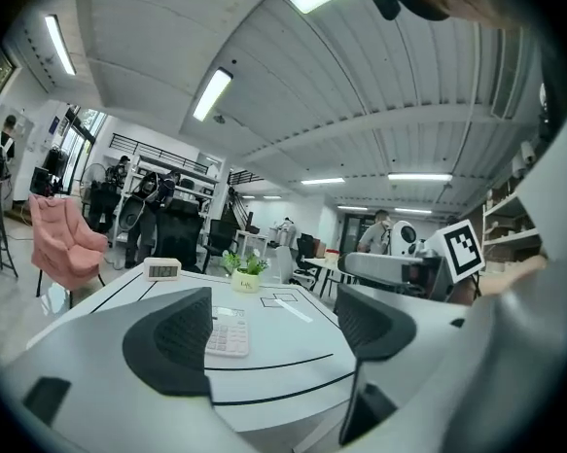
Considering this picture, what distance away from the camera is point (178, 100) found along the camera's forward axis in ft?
5.398

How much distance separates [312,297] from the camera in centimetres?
66.5

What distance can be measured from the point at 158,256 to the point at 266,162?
3560mm

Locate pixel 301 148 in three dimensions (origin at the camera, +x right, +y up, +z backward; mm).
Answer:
(394, 1719, -2972)

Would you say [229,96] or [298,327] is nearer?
[298,327]

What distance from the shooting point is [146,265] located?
0.390 meters

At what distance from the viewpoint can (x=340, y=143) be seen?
8.254ft

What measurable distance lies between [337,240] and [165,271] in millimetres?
5009

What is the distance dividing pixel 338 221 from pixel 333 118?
3603 mm

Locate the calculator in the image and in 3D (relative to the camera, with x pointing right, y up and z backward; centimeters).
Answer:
[227, 332], at (-13.3, -25.9, -29.8)

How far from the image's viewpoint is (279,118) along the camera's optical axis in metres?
2.165

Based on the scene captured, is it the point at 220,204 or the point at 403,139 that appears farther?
the point at 220,204

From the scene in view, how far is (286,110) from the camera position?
1.954m

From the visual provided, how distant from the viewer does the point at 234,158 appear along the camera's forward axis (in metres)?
3.683

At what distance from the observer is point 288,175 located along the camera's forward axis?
454.1 centimetres

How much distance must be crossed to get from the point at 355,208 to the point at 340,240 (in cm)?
121.6

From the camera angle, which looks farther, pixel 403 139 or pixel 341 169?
pixel 341 169

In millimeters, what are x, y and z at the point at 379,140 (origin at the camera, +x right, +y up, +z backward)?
(1730, 1513, -2119)
